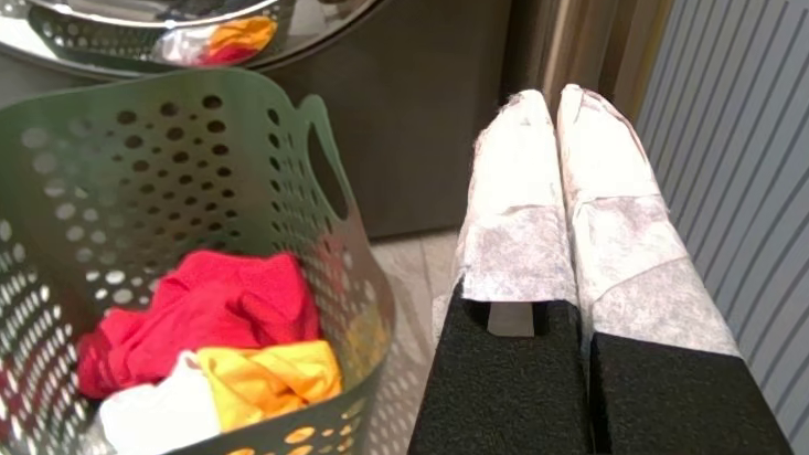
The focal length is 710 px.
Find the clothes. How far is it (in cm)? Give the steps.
Position in the image: (210, 359)
Opposite edges: (212, 391), (332, 353)
Apparent size = sqrt((332 - 212)^2 + (391 - 353)^2) = 126 px
Actual size ≈ 11.5 cm
Depth = focal length * actual size / apparent size = 710 * 11.5 / 126 = 64.8 cm
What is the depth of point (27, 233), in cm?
65.3
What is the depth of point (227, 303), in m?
0.664
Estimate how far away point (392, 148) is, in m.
0.841
